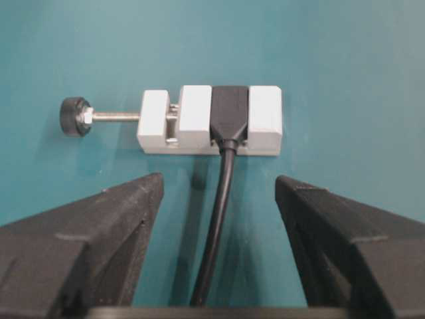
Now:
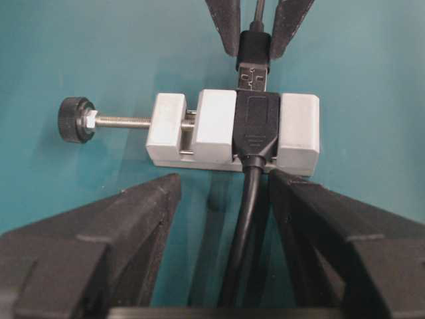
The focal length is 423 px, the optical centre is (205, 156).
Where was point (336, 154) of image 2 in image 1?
[300, 137]
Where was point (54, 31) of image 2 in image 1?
[50, 39]
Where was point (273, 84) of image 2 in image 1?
[246, 79]
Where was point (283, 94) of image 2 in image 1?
[251, 87]
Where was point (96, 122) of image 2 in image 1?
[93, 118]
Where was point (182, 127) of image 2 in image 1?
[167, 119]
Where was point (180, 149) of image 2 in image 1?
[166, 137]
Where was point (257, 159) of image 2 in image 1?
[231, 142]
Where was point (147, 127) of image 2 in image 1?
[137, 120]
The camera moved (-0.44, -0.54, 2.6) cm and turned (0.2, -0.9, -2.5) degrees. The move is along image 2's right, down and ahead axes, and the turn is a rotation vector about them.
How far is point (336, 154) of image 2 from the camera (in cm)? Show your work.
In image 1: (300, 137)
Lens distortion: small
Without the rotation = (300, 137) rotated by (-0.2, 0.9, 2.5) degrees = (308, 143)
Parallax in x = 308 - 336 = -28 px
Pixels from centre = 308 - 205 = 103 px
Depth = (focal length × move right - pixels from centre × move ahead) / parallax = (423 × (-0.44) - 103 × 2.6) / (-28) = (-186.12 - 267.8) / (-28) = -453.92 / (-28) = 16.2 cm
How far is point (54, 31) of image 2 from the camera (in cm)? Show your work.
In image 1: (50, 39)
Lens distortion: small
Without the rotation = (50, 39) rotated by (-0.2, 0.9, 2.5) degrees = (63, 35)
Parallax in x = 63 - 54 = 9 px, too small to triangulate
Estimated depth ≈ 20.7 cm
